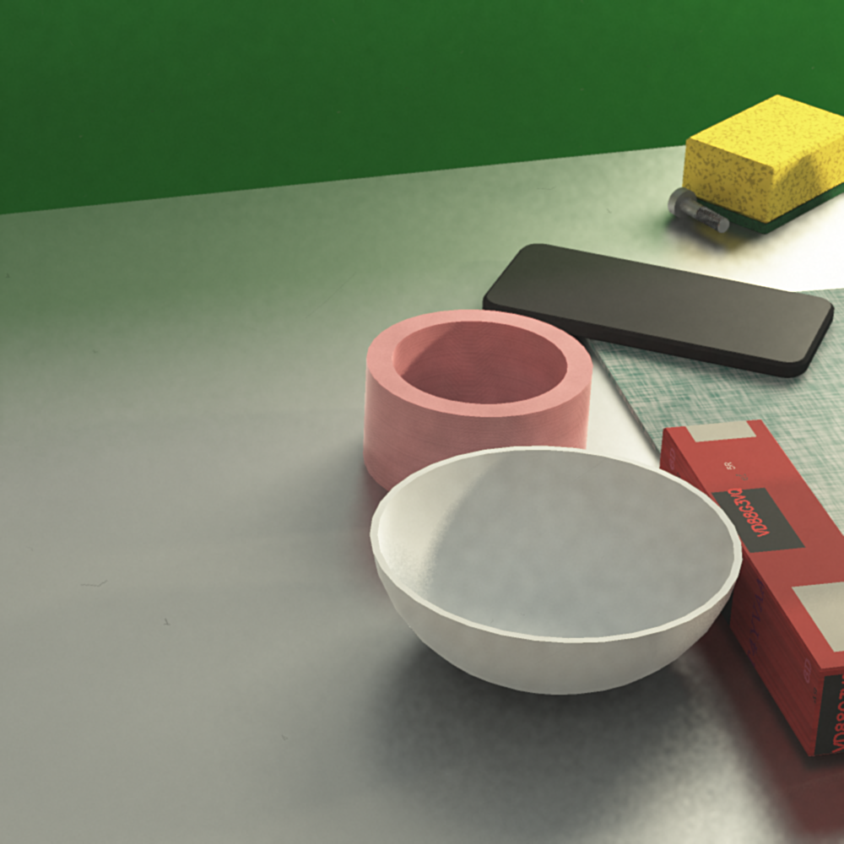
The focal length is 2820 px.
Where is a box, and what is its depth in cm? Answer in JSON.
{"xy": [776, 570], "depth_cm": 108.9}
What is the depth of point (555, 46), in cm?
163.9
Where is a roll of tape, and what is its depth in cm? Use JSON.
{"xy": [470, 374], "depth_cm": 126.2}
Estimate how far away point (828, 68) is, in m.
1.71
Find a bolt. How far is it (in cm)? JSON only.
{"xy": [689, 206], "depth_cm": 145.4}
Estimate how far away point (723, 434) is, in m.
1.18
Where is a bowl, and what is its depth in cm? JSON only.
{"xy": [554, 565], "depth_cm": 114.7}
